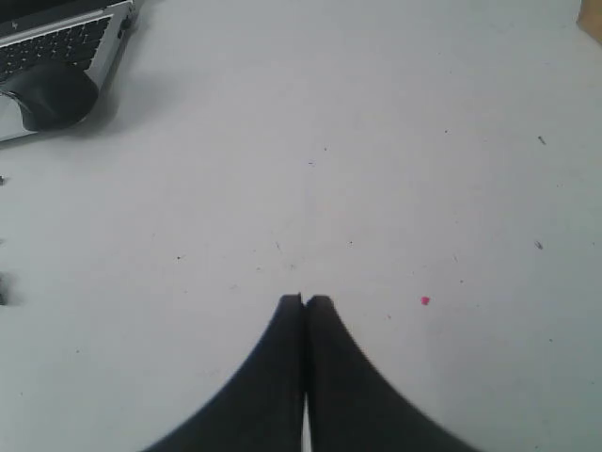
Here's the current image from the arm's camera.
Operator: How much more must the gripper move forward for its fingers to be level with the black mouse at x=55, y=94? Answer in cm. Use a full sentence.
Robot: For the fingertips to be even with the black mouse at x=55, y=94, the arm must advance 30 cm.
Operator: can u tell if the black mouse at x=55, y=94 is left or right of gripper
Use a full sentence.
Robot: From the hand's current position, the black mouse at x=55, y=94 is to the left.
